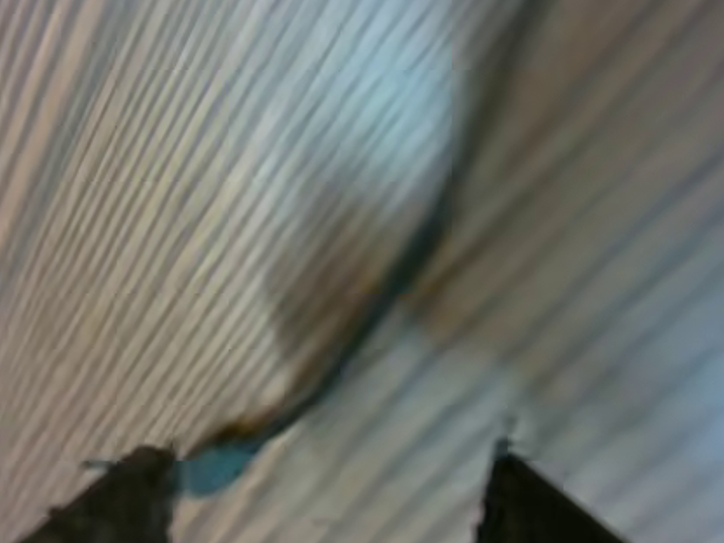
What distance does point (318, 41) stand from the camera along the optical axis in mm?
113

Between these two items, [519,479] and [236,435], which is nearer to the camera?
[519,479]

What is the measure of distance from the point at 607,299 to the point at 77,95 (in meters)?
0.126

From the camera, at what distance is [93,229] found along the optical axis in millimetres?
141

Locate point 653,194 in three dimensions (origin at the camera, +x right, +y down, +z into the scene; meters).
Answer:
(0.055, -0.014, 0.108)

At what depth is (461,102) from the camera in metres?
0.111

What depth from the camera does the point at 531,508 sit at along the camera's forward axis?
7.6 centimetres

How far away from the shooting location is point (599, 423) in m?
0.126

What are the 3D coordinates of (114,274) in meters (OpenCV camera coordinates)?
(-0.064, 0.001, 0.143)

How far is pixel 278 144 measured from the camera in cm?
12.2

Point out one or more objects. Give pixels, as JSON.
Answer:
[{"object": "dark strand", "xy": [358, 336]}]

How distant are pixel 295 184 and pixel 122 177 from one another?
0.145 feet

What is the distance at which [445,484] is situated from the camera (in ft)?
0.460

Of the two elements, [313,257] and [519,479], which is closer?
[519,479]

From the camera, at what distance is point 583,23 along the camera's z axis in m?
0.102

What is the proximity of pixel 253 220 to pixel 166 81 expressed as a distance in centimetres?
3.6

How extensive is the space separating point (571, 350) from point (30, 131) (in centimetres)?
13.7

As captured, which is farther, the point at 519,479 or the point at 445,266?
the point at 445,266
